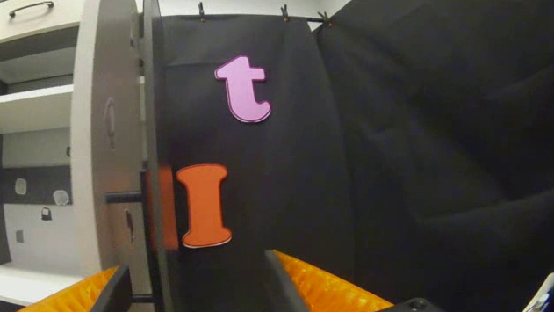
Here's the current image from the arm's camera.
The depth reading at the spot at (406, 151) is 78.6 cm.
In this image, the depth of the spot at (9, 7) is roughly 29.8 cm.
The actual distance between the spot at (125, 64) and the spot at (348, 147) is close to 81.5 cm.
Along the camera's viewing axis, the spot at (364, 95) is 91.0 cm out.
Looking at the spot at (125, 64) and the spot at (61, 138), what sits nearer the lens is the spot at (125, 64).
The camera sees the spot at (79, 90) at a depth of 15.9 cm.
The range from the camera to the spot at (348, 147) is 97.0 cm.
